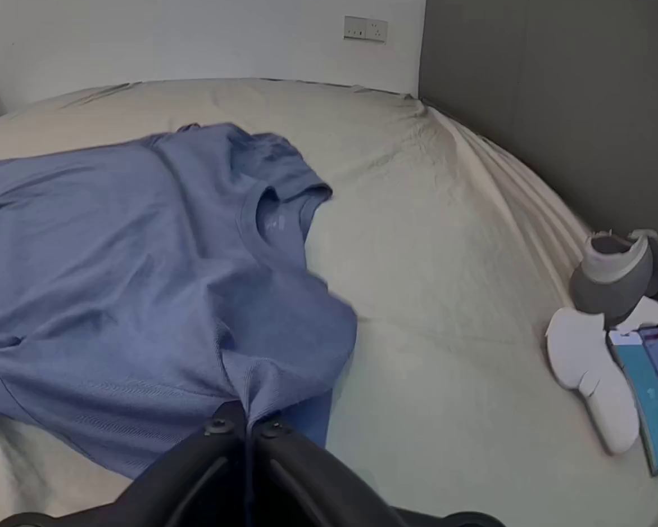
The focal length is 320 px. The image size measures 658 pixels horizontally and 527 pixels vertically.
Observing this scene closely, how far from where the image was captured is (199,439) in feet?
0.243

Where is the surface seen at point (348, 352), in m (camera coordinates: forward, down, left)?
(0.196, 0.055, -0.013)

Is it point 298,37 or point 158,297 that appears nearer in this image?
point 158,297

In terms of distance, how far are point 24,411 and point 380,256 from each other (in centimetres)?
29.7

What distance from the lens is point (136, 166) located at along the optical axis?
347 millimetres

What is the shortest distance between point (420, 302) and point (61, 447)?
10.73 inches

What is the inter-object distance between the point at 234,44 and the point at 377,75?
0.606m

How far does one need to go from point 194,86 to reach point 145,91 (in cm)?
18.5

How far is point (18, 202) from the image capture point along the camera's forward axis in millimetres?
271

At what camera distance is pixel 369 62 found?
1.176 m

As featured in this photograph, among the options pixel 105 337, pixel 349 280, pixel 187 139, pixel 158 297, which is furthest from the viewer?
pixel 187 139

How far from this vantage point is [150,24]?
3.143 ft

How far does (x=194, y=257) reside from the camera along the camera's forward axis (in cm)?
22.5

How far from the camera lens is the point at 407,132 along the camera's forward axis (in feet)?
2.184

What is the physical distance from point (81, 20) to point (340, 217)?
1.601 meters

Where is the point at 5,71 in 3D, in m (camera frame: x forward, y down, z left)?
(0.857, -1.097, 1.629)

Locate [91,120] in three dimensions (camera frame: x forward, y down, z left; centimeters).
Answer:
(61.6, -39.0, 59.6)

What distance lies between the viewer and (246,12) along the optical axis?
100.2cm

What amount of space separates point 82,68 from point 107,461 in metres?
1.697

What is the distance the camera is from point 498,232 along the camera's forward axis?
362 mm

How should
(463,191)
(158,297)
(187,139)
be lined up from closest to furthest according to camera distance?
(158,297) < (187,139) < (463,191)

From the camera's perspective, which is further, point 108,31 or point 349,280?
point 108,31

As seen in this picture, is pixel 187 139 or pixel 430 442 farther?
pixel 187 139
